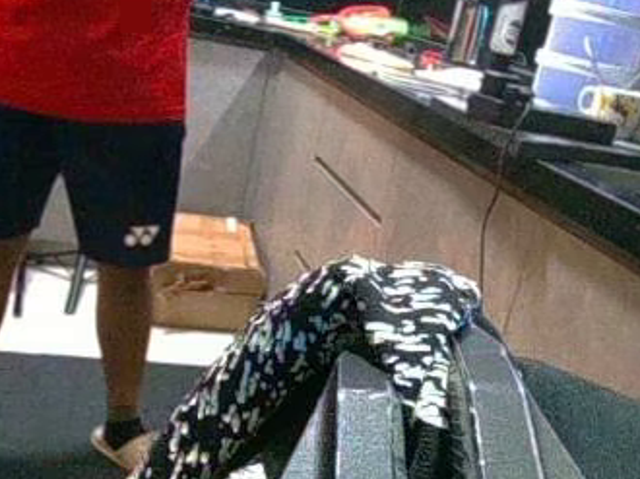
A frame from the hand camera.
Operator: Is the black-and-white patterned cloth located at [251, 427] less than 200 millimetres away from where the picture was taken?
(a) No
(b) Yes
Robot: (b) Yes
Operator: From where this photo was taken, how far away is the spot at pixel [90, 144]?
(a) 1139 millimetres
(b) 581 millimetres
Robot: (a) 1139 millimetres
Operator: What is the distance between the camera and the spot at pixel [625, 367]?
(a) 1413 millimetres
(b) 799 millimetres
(c) 2501 millimetres
(d) 4427 millimetres
Robot: (b) 799 millimetres
Operator: If I drew a straight line from the black-and-white patterned cloth located at [251, 427] to the spot at pixel [107, 371], how long would it be?
(a) 1279 millimetres
(b) 2194 millimetres
Robot: (a) 1279 millimetres
Operator: How much distance separates the camera from the spot at pixel [107, 371]?
(a) 466 millimetres
(b) 785 millimetres
(c) 1320 millimetres
(d) 277 millimetres
Robot: (c) 1320 millimetres
Operator: Estimate how far from the lens the spot at pixel [134, 70] is.
(a) 297 millimetres
(b) 462 millimetres
(c) 719 millimetres
(d) 1118 millimetres
Robot: (d) 1118 millimetres
